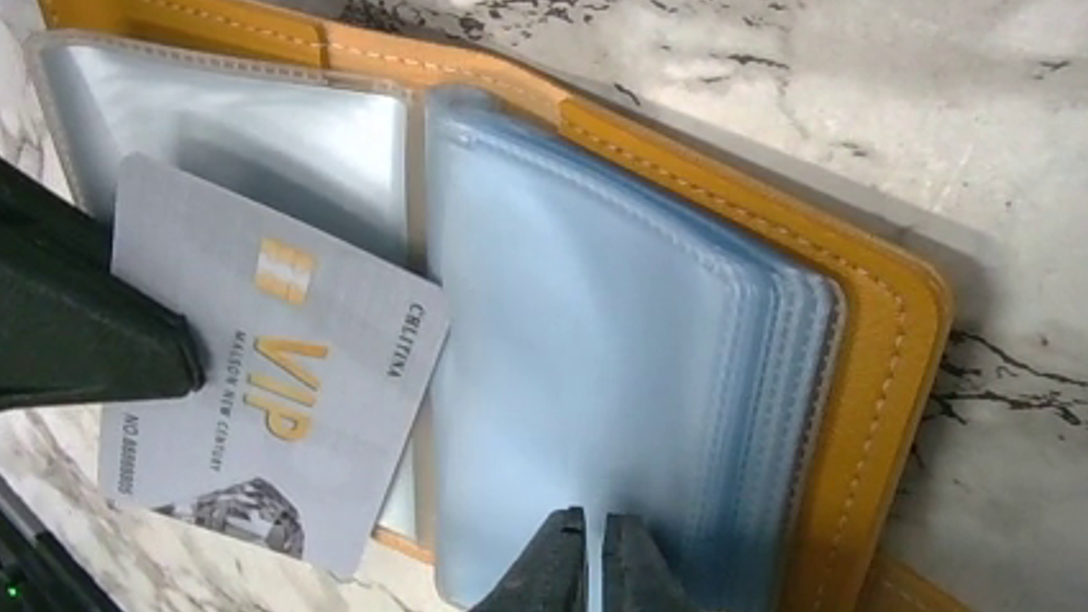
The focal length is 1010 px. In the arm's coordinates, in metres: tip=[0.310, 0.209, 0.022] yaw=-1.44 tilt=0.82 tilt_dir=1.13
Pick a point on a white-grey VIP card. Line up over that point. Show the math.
White-grey VIP card: at (318, 334)
Spot straight below the gripper: (603, 532)
Error right in the image ≈ -0.055 m
Error up in the image ≈ 0.021 m
Image right, in the arm's axes = (cos(yaw), sin(yaw)) = (cos(-1.44), sin(-1.44)) = (0.130, -0.991)
Image up, in the arm's axes = (-sin(yaw), cos(yaw)) = (0.991, 0.130)
Move = error right * image right + error up * image up = -0.055 * (0.130, -0.991) + 0.021 * (0.991, 0.130) = (0.014, 0.057) m
Target = tip + move = (0.310, 0.209) + (0.014, 0.057) = (0.324, 0.266) m
Length of the move = sqrt(0.014^2 + 0.057^2) = 0.059 m
Lined up before moving (within 0.02 m)? 0.059 >= 0.02, so no
